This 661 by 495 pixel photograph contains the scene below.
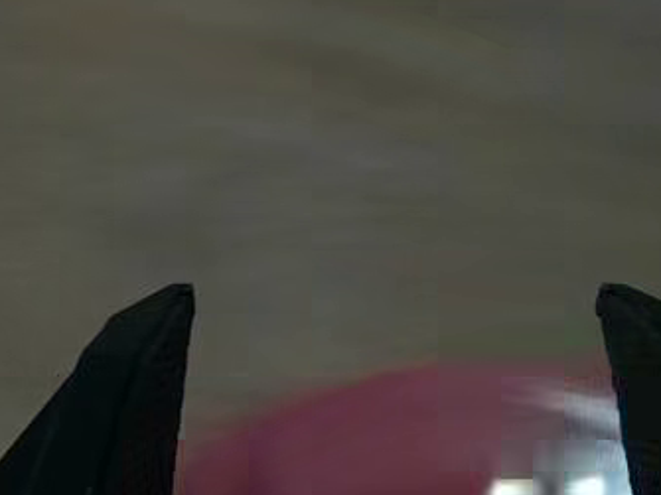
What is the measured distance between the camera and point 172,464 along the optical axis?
0.095 metres

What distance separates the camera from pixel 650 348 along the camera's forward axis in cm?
9.4

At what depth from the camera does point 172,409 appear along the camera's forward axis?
95mm

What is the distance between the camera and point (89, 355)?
85 mm
